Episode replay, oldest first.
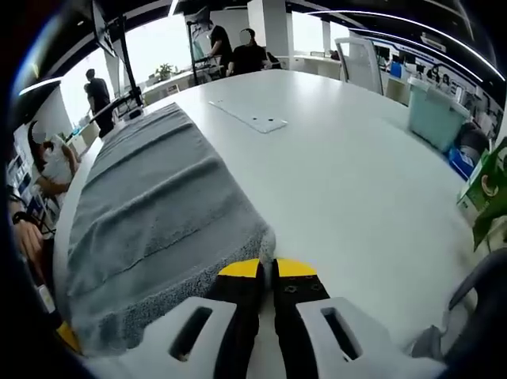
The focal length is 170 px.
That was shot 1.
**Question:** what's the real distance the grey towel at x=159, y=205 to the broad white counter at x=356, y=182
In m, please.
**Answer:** 0.248

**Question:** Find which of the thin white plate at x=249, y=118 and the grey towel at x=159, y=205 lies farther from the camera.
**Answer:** thin white plate

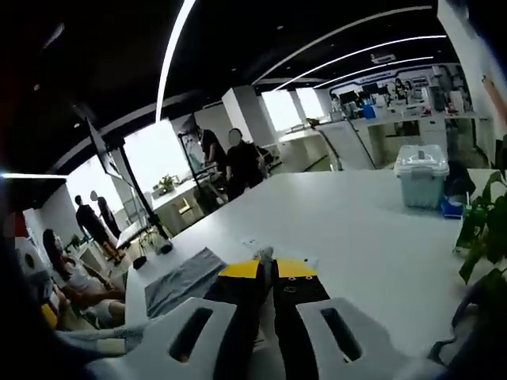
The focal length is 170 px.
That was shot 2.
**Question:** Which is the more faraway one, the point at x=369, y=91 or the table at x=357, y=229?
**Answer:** point at x=369, y=91

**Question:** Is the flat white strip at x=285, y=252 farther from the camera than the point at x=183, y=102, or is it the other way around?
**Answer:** point at x=183, y=102

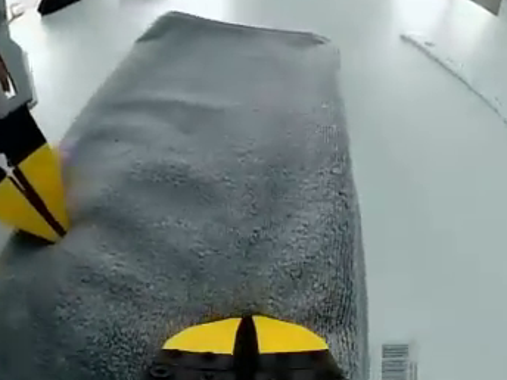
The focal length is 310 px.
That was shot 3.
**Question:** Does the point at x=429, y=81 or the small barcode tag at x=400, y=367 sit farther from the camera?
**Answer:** point at x=429, y=81

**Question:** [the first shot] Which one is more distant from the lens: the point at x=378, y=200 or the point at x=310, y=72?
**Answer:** point at x=310, y=72

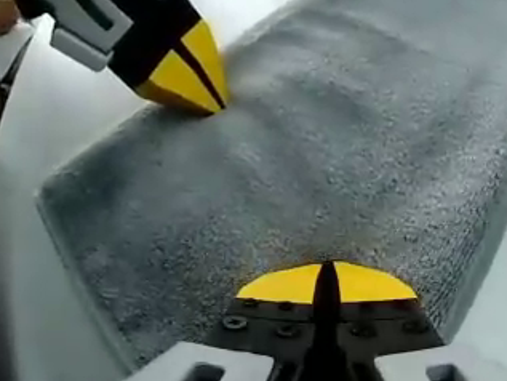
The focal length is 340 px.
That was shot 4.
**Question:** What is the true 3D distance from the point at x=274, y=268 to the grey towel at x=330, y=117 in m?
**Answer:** 0.081

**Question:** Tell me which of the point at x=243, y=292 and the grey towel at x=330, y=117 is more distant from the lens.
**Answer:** grey towel at x=330, y=117

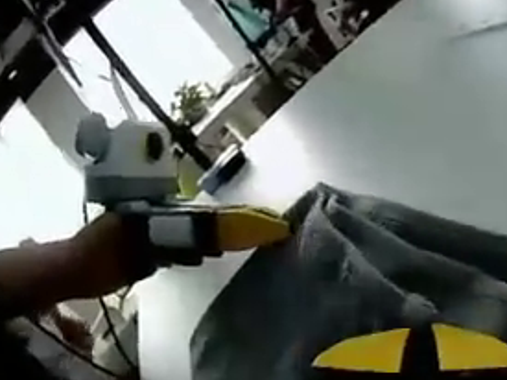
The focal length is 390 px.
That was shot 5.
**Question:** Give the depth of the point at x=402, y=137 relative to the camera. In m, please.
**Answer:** 0.333

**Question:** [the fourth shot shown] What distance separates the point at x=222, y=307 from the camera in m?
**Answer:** 0.128

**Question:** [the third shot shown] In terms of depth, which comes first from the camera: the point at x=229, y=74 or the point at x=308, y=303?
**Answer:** point at x=308, y=303

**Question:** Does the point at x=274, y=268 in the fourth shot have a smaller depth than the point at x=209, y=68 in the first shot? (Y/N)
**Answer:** Y.

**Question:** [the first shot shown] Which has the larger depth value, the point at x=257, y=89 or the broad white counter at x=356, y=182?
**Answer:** point at x=257, y=89

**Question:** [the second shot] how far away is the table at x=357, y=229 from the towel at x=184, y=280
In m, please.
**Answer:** 0.567

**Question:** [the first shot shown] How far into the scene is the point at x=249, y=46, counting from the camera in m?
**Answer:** 1.714

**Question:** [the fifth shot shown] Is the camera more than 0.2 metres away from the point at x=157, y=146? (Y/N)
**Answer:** Y.

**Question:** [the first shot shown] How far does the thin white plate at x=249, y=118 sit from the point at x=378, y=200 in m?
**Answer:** 0.278

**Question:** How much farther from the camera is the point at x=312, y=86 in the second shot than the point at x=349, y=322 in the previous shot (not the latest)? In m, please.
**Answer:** 5.527

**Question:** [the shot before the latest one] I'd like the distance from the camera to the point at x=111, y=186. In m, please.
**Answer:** 0.166

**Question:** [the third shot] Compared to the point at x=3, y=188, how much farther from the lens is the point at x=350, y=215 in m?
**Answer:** 0.045

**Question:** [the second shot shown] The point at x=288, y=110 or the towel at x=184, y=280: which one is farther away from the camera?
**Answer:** point at x=288, y=110

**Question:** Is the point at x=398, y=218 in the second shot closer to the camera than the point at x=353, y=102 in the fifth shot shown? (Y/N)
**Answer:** Y.

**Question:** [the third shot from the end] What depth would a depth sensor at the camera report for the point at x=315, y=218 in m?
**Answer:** 0.156

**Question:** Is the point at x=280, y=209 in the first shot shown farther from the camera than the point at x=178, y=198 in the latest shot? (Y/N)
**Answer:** N.

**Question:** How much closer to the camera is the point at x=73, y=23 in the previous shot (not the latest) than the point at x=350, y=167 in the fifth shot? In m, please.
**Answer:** 0.253

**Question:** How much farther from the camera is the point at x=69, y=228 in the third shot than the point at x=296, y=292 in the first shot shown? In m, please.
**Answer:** 0.077

